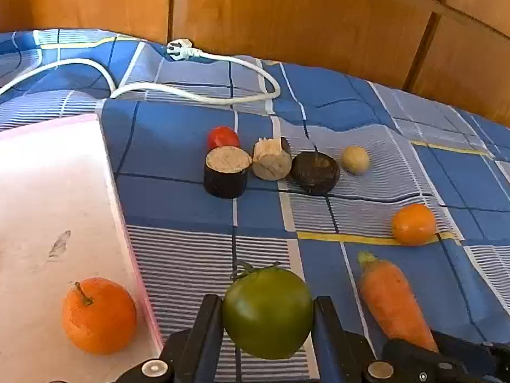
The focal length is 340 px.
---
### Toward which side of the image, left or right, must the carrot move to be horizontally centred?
left

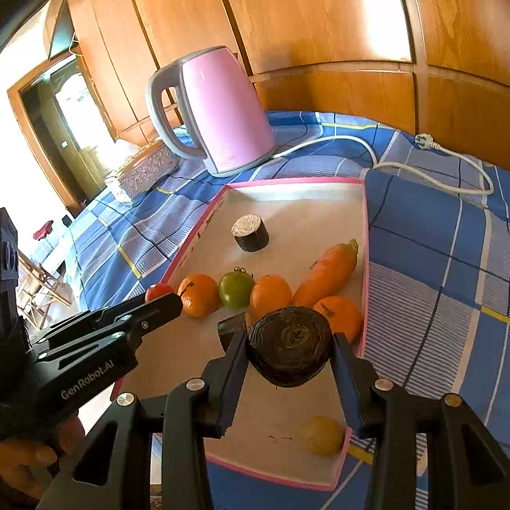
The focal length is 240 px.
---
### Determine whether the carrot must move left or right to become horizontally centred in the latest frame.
left

